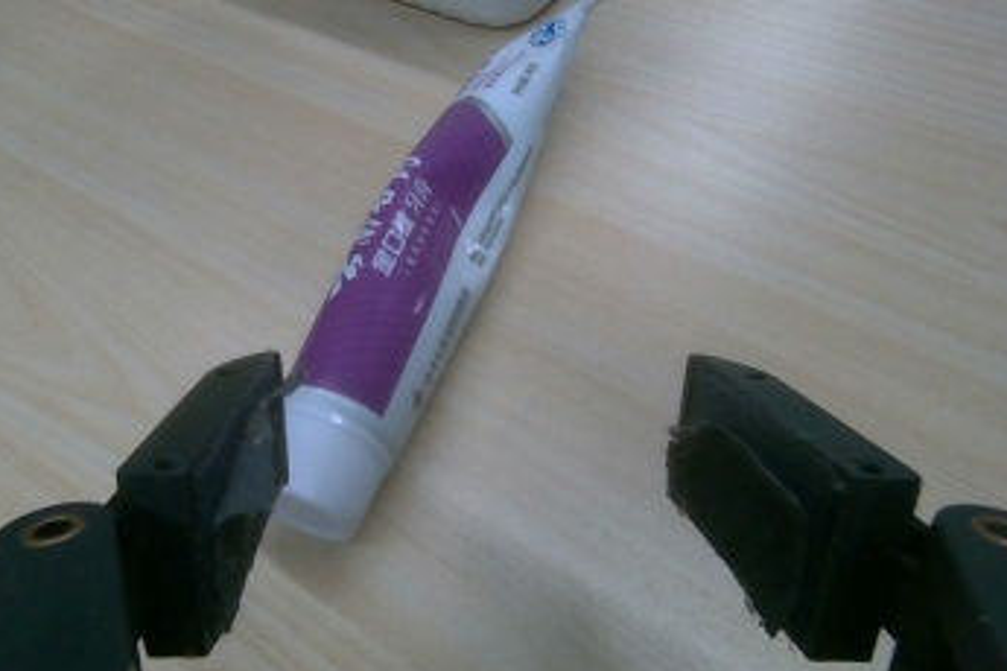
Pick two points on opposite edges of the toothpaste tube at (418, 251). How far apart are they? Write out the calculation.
Real size ~ 3.7 cm
Edges: (366, 225), (486, 285)
Size in pixels = sqrt((486 - 366)**2 + (285 - 225)**2) = 134 px
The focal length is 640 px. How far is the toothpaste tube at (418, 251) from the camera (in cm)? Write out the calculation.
Depth = focal length * real size / size in pixels = 640 * 3.7 / 134 = 17.7 cm
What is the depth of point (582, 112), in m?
0.232
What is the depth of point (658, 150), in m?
0.219
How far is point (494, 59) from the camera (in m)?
0.214
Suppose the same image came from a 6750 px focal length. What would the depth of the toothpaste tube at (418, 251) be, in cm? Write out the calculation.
Depth = focal length * real size / size in pixels = 6750 * 3.7 / 134 = 186.4 cm
